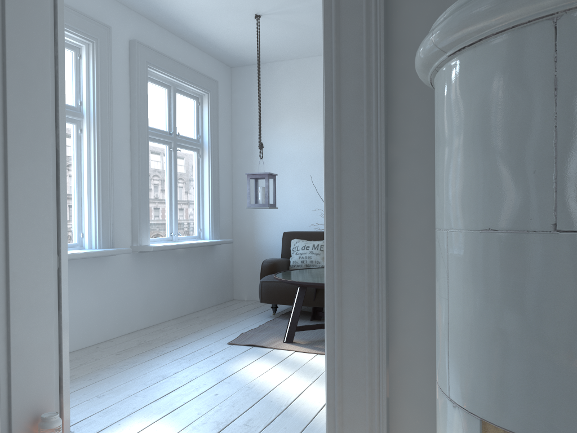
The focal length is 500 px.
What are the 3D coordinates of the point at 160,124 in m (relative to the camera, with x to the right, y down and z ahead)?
(-1.25, -0.99, 4.87)

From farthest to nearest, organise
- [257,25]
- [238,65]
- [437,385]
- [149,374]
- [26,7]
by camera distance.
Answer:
[238,65] > [257,25] > [149,374] > [26,7] > [437,385]

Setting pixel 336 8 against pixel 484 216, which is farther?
pixel 336 8

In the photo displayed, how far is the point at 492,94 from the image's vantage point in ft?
2.65

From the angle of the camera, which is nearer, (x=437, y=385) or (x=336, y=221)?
(x=437, y=385)

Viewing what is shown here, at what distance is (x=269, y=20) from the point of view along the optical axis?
15.2 ft

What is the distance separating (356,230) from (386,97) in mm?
375

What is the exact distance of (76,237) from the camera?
3850 millimetres

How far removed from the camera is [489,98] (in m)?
0.81

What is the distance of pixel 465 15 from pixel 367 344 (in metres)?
0.88

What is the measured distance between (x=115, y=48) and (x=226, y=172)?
209cm

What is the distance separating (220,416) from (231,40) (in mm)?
3911

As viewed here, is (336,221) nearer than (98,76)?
Yes

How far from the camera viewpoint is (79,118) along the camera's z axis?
12.6 feet

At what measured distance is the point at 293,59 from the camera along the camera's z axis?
18.9 ft

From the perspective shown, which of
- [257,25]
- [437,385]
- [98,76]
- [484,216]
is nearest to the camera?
[484,216]

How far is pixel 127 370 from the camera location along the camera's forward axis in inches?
127

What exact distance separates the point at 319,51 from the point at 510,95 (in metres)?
5.01

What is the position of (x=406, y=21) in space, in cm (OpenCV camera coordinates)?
(33, -57, 138)

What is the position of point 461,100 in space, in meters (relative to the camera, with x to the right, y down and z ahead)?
(0.30, -0.22, 0.88)

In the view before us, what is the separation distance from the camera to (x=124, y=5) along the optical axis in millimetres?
4275

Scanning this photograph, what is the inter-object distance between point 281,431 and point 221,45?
4.18 metres

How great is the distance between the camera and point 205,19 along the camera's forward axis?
4.59 meters
